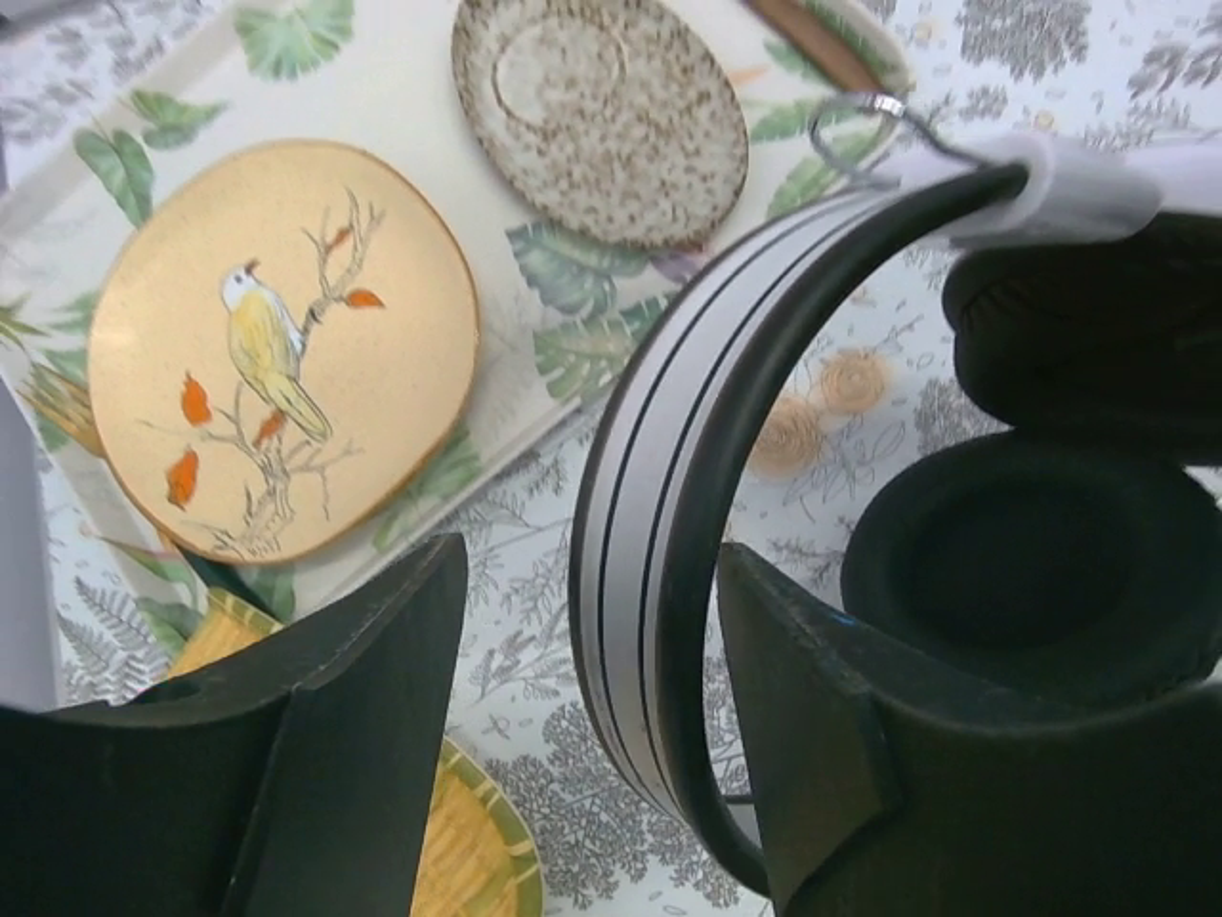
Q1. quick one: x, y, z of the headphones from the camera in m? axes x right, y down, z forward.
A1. (0.127, 0.026, 0.212)

